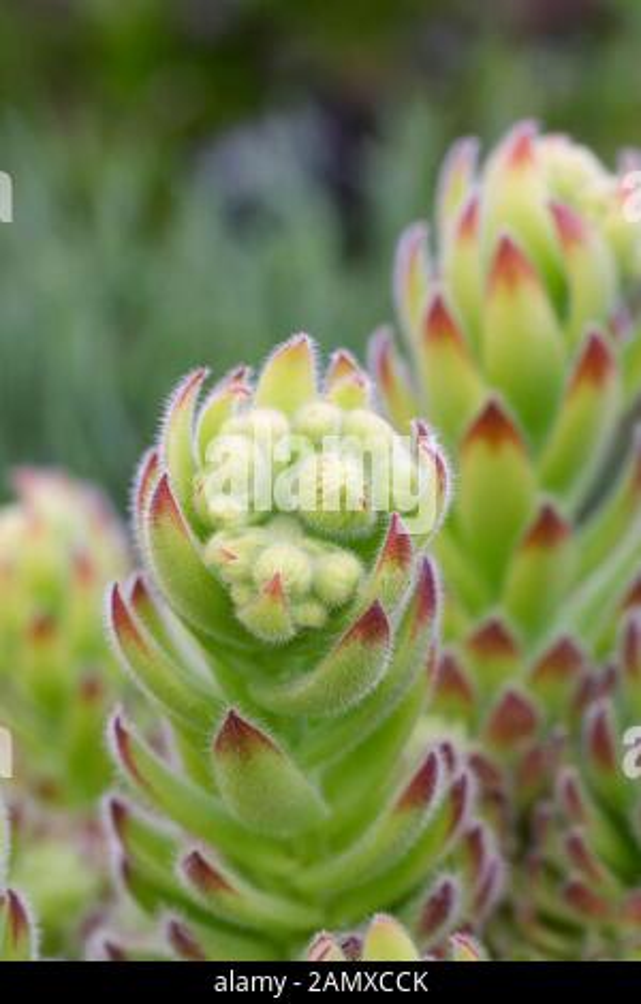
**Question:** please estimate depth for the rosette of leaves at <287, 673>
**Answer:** The depth is 366 mm.

